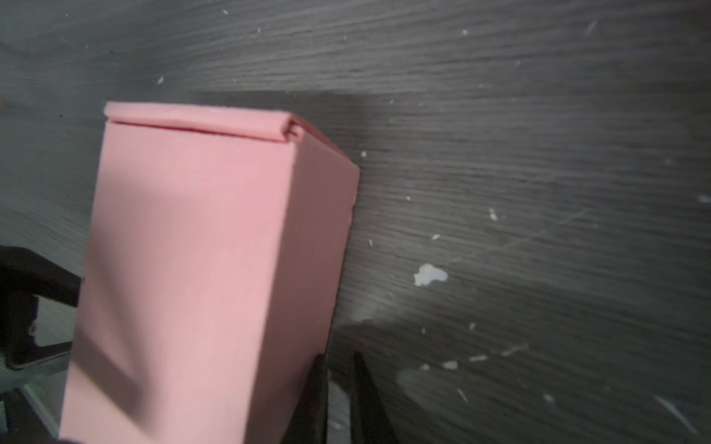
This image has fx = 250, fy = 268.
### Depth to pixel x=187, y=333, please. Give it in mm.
That's 81mm.

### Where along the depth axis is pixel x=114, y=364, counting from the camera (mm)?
I'd estimate 95mm.

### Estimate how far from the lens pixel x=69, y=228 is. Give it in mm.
I'd say 208mm.

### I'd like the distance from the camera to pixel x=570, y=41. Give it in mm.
The depth is 73mm.

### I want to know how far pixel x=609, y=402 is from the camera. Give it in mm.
The camera is 67mm from pixel x=609, y=402.

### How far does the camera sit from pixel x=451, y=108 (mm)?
Its depth is about 86mm.

